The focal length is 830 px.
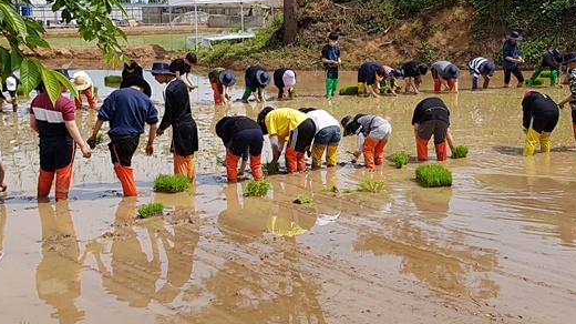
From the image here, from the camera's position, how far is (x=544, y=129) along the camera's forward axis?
12.1 meters

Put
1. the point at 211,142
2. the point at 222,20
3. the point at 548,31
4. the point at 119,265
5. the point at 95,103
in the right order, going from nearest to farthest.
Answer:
the point at 119,265
the point at 211,142
the point at 95,103
the point at 548,31
the point at 222,20

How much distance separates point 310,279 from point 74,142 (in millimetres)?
4533

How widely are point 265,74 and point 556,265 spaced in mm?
12043

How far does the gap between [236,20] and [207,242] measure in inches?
1932

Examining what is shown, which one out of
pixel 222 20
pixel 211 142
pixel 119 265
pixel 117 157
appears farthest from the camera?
pixel 222 20

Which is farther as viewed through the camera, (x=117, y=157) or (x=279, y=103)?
(x=279, y=103)

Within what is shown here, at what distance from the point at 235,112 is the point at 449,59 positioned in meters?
12.3

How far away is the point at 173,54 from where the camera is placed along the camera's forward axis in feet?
112

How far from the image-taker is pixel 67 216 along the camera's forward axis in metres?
9.42

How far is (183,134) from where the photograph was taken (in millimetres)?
10776

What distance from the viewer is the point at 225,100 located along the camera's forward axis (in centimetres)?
1956

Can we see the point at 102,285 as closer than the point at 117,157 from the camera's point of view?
Yes

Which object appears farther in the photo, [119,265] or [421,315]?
[119,265]

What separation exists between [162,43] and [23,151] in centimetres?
2788

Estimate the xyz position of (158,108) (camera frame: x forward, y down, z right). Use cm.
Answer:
(1875, -121, -290)

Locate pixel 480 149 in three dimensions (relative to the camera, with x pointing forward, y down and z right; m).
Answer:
(12.99, -0.20, 3.03)

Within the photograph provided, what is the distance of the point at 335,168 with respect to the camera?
11.7 meters

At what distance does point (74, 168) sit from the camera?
1250 centimetres

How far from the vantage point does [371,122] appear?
11443mm

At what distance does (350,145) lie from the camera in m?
13.6

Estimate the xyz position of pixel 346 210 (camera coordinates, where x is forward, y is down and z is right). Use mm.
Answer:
(9190, 529, 644)

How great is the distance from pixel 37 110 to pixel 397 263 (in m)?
5.00
